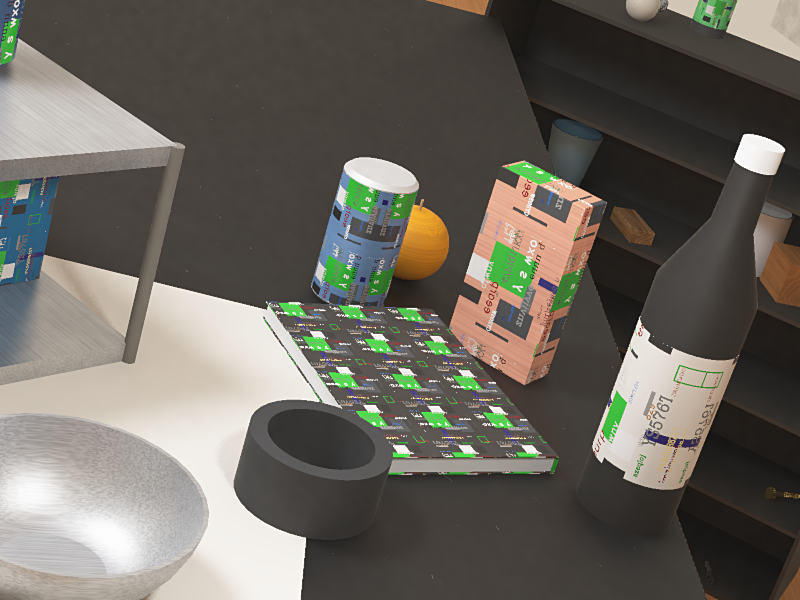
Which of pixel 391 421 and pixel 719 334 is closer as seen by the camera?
pixel 719 334

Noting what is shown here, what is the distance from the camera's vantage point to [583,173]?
265.5cm

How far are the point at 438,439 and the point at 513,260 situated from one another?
0.21 m

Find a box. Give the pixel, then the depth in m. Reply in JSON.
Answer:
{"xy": [525, 270], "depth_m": 1.391}

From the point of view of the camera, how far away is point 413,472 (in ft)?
4.04

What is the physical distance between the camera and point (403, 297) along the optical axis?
4.949 feet

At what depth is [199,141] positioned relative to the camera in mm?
1717

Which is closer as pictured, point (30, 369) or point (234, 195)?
point (30, 369)

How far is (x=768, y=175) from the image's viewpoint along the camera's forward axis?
1.15 meters

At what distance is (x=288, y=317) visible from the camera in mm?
1371

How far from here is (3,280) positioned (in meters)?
1.28

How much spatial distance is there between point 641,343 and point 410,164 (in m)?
0.67

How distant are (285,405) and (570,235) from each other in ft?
1.03

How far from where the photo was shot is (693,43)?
2431 millimetres

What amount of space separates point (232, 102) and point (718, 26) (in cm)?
93.4

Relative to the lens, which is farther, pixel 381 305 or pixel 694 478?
pixel 694 478

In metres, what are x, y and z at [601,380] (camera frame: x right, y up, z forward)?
(0.176, -0.070, 1.465)

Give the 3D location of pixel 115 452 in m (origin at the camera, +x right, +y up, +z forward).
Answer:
(-0.179, -0.096, 1.060)
